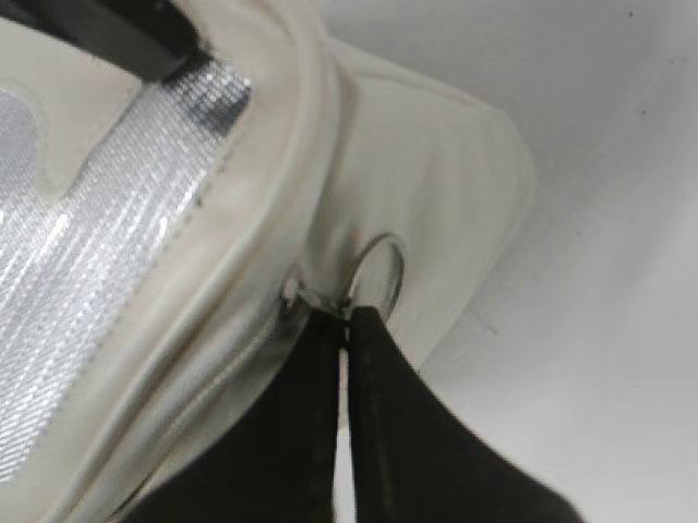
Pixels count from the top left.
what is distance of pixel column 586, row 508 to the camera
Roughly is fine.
about 18 centimeters

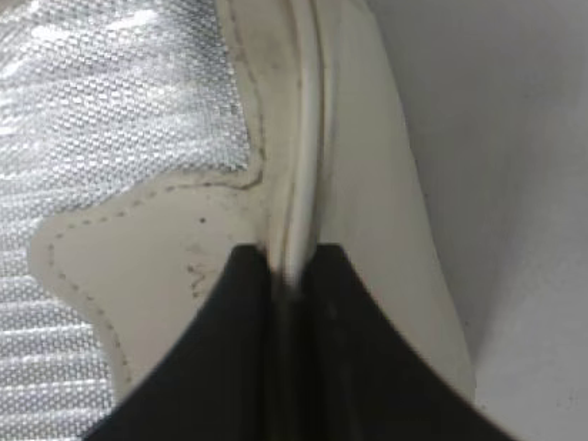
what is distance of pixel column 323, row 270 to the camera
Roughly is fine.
about 11 centimeters

